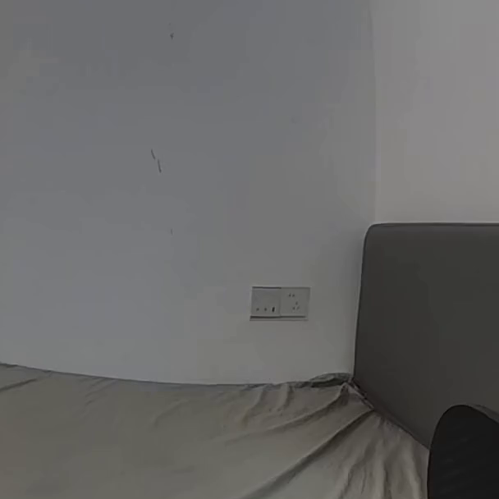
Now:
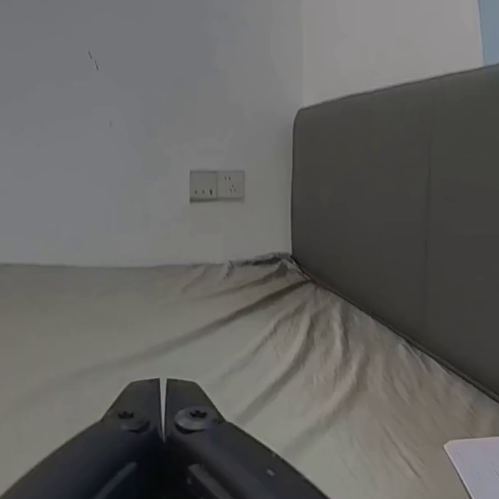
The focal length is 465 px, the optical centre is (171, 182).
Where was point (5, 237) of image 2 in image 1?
[48, 343]
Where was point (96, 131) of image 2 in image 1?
[155, 239]
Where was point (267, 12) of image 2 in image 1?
[340, 117]
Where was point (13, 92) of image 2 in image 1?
[67, 189]
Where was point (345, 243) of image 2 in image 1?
[421, 381]
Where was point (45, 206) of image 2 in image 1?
[94, 314]
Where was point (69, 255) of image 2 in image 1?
[116, 367]
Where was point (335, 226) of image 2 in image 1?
[410, 361]
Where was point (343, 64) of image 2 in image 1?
[426, 183]
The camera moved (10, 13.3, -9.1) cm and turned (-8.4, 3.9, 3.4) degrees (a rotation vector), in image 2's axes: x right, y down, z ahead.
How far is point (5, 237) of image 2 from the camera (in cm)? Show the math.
Match in image 1: (48, 343)
Lens distortion: too large to triangulate
Estimated depth ≈ 143.1 cm
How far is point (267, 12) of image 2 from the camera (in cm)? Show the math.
Match in image 1: (340, 117)
Lens distortion: too large to triangulate
Estimated depth ≈ 147.1 cm
